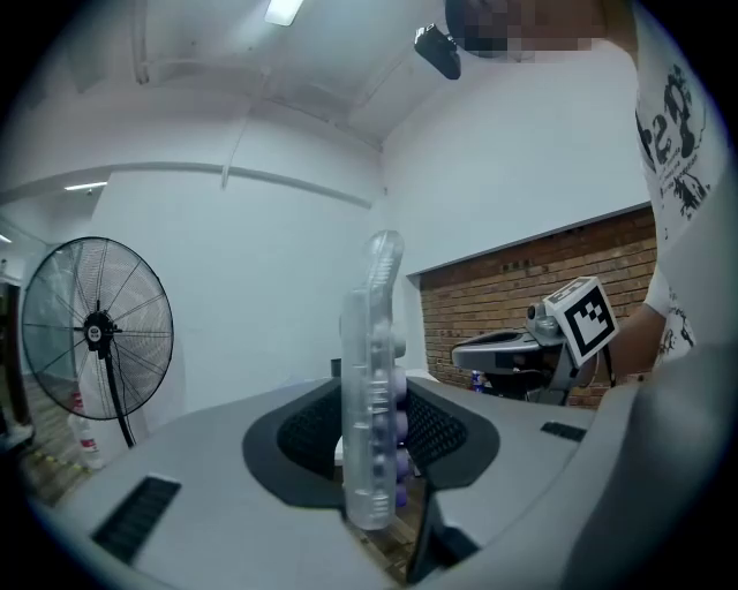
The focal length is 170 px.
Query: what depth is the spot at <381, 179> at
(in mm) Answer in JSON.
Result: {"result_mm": 1933}
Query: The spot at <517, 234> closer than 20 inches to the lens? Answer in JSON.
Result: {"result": false}
